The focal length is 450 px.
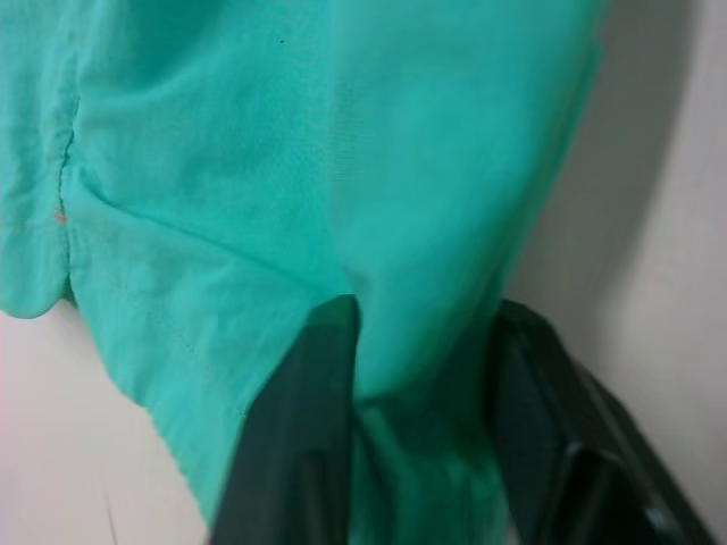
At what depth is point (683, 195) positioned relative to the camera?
0.080 m

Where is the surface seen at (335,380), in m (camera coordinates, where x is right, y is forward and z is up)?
(-0.004, 0.062, -0.015)

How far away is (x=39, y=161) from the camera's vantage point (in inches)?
6.20

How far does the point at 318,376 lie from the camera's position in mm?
63

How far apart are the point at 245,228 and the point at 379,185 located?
0.046m

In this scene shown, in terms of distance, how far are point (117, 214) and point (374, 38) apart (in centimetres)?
9.5

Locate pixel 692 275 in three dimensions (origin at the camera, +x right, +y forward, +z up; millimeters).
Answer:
(60, 80, -1)

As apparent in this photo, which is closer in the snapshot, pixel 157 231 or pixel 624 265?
pixel 624 265

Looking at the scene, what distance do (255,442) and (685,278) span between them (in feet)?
0.261

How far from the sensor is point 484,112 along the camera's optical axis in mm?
61

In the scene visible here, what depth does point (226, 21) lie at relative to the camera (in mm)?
101

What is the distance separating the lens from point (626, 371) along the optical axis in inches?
3.38

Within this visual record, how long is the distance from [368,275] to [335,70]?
0.036 meters

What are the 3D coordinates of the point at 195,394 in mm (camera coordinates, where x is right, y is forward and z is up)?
(-43, 114, -31)

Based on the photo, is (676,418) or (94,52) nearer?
(676,418)

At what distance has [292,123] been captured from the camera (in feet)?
0.315

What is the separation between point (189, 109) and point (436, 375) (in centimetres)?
8.3

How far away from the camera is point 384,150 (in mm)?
72

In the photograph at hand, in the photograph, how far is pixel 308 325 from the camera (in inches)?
2.76

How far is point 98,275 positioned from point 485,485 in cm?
13.0
